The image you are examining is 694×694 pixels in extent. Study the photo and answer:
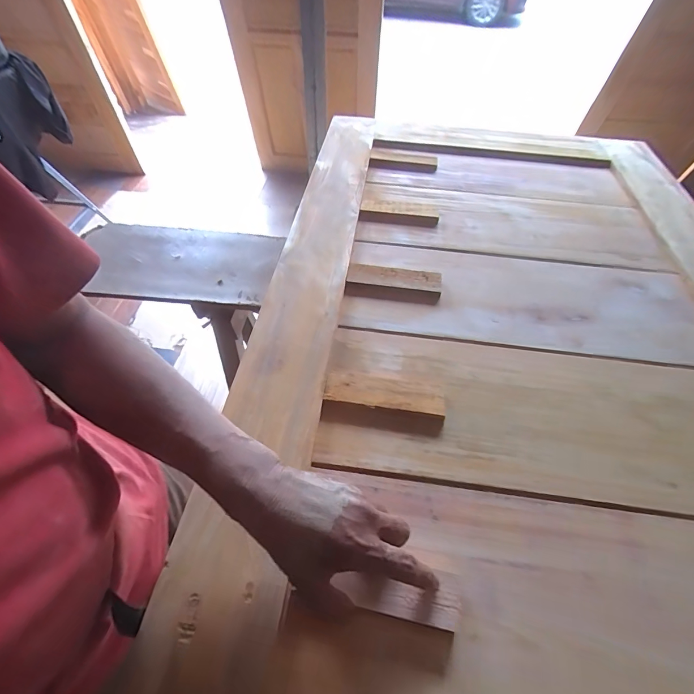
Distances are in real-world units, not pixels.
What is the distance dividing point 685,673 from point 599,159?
3.176 ft

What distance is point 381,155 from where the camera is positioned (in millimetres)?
883

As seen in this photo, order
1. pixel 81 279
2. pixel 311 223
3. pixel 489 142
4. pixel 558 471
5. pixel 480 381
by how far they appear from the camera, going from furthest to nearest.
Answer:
pixel 489 142, pixel 311 223, pixel 480 381, pixel 558 471, pixel 81 279

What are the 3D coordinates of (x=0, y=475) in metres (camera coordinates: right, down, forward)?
(-0.205, 0.076, 0.223)

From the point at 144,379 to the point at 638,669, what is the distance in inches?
19.35

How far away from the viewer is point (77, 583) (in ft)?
0.881

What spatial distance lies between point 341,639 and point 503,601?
155 mm

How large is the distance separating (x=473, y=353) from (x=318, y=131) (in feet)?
6.770

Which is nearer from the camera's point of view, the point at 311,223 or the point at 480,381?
the point at 480,381

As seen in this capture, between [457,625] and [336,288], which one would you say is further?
[336,288]

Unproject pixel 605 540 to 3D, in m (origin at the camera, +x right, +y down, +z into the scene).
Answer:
(0.262, 0.197, 0.382)

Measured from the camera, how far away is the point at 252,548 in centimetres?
36.0

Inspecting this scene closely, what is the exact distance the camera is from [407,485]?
0.415m

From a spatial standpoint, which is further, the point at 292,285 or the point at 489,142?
the point at 489,142

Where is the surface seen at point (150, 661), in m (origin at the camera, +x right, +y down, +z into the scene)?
(-0.163, 0.261, 0.313)

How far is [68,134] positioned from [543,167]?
1615 mm

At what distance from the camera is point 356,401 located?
0.465 meters

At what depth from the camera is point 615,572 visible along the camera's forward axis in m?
0.367

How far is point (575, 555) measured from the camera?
0.375 m

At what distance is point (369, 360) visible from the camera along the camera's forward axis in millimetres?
522

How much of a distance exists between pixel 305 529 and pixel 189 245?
0.585m

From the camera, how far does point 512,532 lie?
386 mm

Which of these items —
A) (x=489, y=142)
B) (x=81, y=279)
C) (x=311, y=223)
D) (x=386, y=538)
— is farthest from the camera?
(x=489, y=142)
